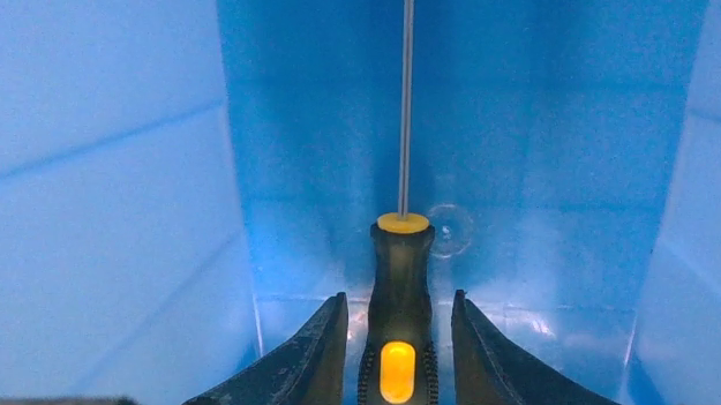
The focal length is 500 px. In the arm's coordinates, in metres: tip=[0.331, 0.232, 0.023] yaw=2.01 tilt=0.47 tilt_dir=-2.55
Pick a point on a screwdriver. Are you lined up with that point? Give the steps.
Screwdriver: at (398, 353)
Going straight down, the gripper lands at: (400, 305)
Offset right in the picture ≈ 0.000 m
Offset up in the picture ≈ -0.012 m
Picture right, in the arm's axes = (cos(yaw), sin(yaw)) = (cos(2.01), sin(2.01)) = (-0.425, 0.905)
Picture up, in the arm's axes = (-sin(yaw), cos(yaw)) = (-0.905, -0.425)
Move = offset right * picture right + offset up * picture up = 0.000 * (-0.425, 0.905) + (-0.012) * (-0.905, -0.425) = (0.011, 0.005) m
New position = tip + move = (0.331, 0.232) + (0.011, 0.005) = (0.342, 0.237) m
Distance to move = sqrt(0.011^2 + 0.005^2) = 0.012 m
Lined up (within 0.02 m)? 0.012 < 0.02, so yes
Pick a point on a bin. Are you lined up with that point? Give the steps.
Bin: at (62, 203)
Going straight down, the gripper lands at: (400, 305)
Offset right in the picture ≈ -0.060 m
Offset up in the picture ≈ 0.046 m
Picture right, in the arm's axes = (cos(yaw), sin(yaw)) = (cos(2.01), sin(2.01)) = (-0.425, 0.905)
Picture up, in the arm's axes = (-sin(yaw), cos(yaw)) = (-0.905, -0.425)
Move = offset right * picture right + offset up * picture up = -0.060 * (-0.425, 0.905) + 0.046 * (-0.905, -0.425) = (-0.016, -0.074) m
New position = tip + move = (0.331, 0.232) + (-0.016, -0.074) = (0.315, 0.158) m
Distance to move = sqrt((-0.016)^2 + (-0.074)^2) = 0.076 m
Lined up (within 0.02 m)? 0.076 >= 0.02, so no
